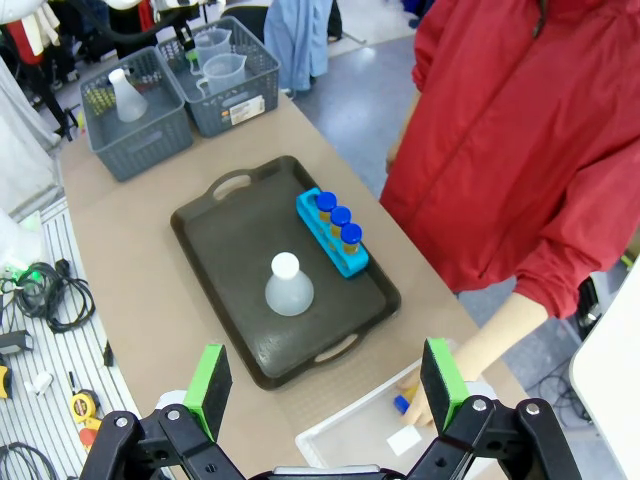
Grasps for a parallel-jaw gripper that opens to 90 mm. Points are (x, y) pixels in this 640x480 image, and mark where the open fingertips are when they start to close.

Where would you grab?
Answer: [[267, 275], [305, 268]]

